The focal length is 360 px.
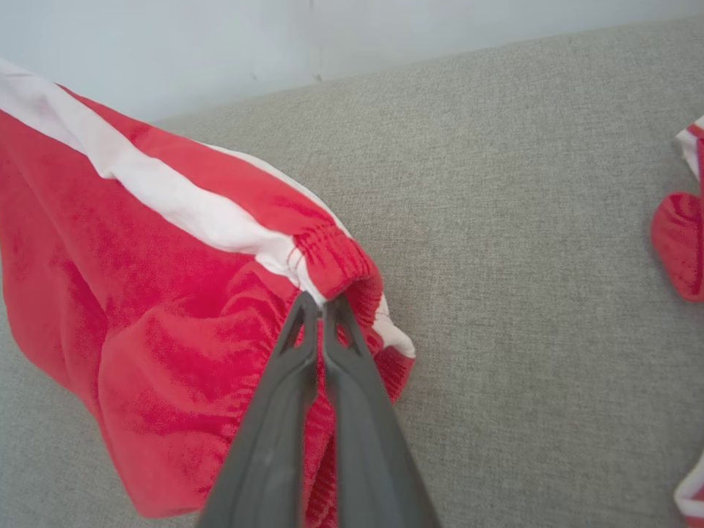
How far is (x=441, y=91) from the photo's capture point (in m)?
0.227

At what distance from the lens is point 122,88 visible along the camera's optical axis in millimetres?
510

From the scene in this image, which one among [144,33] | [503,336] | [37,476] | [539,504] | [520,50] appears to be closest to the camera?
[539,504]

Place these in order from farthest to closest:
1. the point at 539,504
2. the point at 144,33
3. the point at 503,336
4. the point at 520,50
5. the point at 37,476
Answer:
1. the point at 144,33
2. the point at 520,50
3. the point at 37,476
4. the point at 503,336
5. the point at 539,504

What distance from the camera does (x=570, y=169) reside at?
0.541 feet

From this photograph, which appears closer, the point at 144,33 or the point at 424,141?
the point at 424,141

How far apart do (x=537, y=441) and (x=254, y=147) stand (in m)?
0.233

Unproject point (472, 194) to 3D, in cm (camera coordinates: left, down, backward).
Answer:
(-5.7, -3.3, -17.3)

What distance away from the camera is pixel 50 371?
0.627 ft

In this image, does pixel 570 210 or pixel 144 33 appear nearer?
pixel 570 210

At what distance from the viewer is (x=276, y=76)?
0.452m

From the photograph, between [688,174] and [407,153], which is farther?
[407,153]

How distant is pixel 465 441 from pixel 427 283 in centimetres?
6.1

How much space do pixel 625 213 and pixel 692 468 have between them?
0.091 meters

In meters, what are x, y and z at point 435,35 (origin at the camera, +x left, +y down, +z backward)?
(-0.087, -0.238, -0.375)

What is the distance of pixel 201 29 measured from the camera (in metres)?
0.412

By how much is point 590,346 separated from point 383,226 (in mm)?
96

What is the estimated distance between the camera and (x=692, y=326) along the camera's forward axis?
12.0cm

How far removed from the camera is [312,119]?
25.2cm

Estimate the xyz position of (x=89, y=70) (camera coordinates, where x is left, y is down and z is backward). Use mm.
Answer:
(382, -283, -492)

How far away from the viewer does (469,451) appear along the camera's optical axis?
0.123 m

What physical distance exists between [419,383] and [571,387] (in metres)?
0.050
